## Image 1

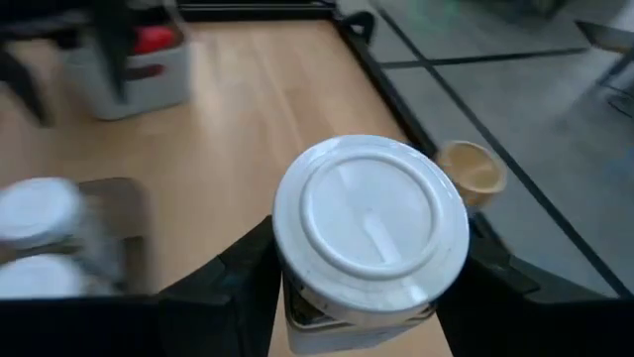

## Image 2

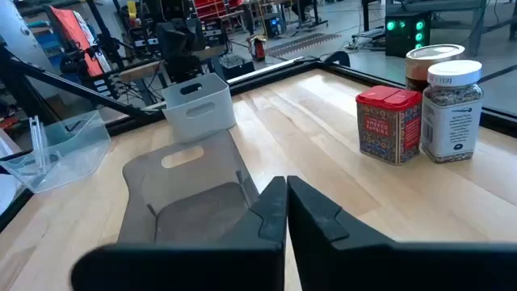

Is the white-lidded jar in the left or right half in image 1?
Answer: Left.
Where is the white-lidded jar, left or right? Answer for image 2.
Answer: Right.
